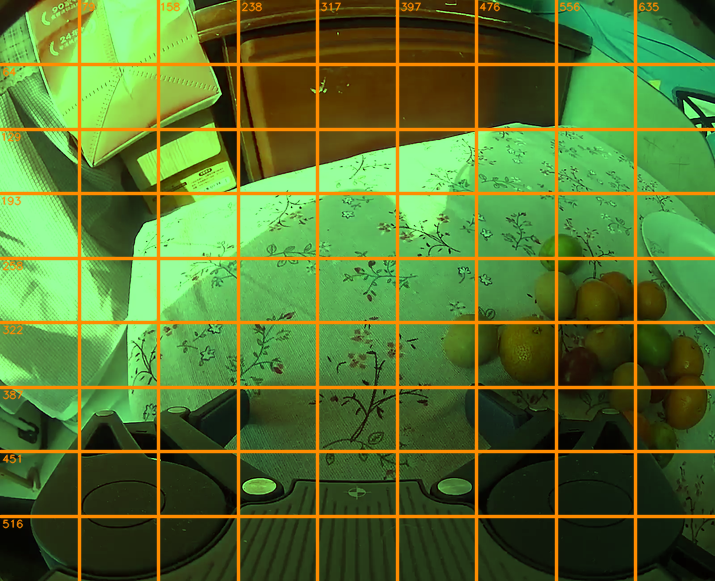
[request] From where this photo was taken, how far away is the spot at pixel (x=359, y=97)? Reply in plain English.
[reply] Looks like 10.6 inches.
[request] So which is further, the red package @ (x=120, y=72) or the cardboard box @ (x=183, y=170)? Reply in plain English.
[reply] The more distant is the cardboard box.
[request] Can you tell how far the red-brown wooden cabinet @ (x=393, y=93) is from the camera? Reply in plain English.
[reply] 10.9 inches.
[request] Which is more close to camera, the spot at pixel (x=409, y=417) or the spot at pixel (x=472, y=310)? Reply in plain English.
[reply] Going with the spot at pixel (x=409, y=417).
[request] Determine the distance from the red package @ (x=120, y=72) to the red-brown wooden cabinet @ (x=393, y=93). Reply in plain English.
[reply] Just about 10.8 inches.
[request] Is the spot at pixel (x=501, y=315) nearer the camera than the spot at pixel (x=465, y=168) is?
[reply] Yes
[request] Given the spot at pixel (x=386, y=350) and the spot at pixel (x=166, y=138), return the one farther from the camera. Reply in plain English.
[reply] The spot at pixel (x=166, y=138) is more distant.
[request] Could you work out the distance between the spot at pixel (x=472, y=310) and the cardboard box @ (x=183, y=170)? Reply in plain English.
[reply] 15.0 inches
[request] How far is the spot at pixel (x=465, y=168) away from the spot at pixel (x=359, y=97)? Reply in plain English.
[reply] Looks like 4.8 inches.
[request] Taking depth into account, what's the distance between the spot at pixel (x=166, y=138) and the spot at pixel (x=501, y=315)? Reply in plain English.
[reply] Around 15.3 inches, point to point.
